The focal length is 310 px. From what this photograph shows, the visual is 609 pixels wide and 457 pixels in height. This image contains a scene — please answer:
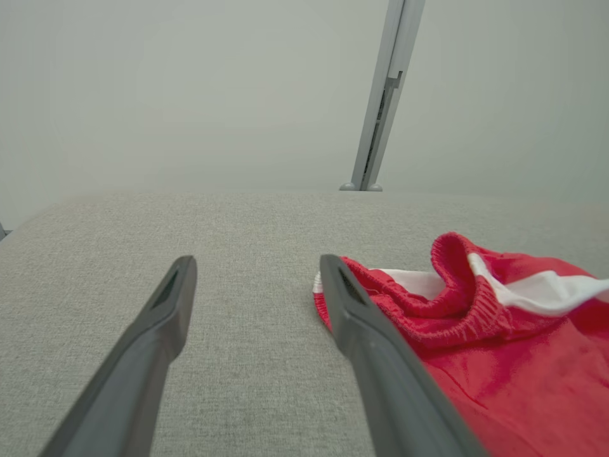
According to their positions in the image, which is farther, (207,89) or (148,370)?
(207,89)

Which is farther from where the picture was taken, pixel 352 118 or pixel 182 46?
pixel 352 118

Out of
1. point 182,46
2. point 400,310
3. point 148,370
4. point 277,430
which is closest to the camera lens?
point 148,370

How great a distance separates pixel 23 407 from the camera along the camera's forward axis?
0.157 m

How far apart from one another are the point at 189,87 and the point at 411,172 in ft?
2.005

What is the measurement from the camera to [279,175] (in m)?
0.846

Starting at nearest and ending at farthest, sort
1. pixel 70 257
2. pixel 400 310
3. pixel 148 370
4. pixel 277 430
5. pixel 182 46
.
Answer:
pixel 148 370 < pixel 277 430 < pixel 400 310 < pixel 70 257 < pixel 182 46

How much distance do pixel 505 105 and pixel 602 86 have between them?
0.872 feet

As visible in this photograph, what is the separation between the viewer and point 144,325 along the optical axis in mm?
71

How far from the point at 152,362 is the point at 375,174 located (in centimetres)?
85.4

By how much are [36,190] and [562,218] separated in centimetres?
113.5

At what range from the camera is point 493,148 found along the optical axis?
89.1 centimetres

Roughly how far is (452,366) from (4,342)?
0.300 m

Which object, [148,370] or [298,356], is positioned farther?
[298,356]

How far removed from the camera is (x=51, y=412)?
0.157 meters

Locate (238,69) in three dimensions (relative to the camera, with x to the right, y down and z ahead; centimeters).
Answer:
(-15.0, -36.4, 70.7)

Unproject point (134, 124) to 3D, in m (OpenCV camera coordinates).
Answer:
(-0.416, -0.258, 0.724)

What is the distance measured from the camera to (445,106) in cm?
81.4

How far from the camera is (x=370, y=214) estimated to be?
1.343 ft

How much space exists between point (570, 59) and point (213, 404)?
1.070m

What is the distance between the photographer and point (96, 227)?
330 millimetres

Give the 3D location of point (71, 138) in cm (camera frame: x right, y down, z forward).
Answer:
(-58.3, -23.0, 71.3)

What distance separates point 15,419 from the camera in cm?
15.1
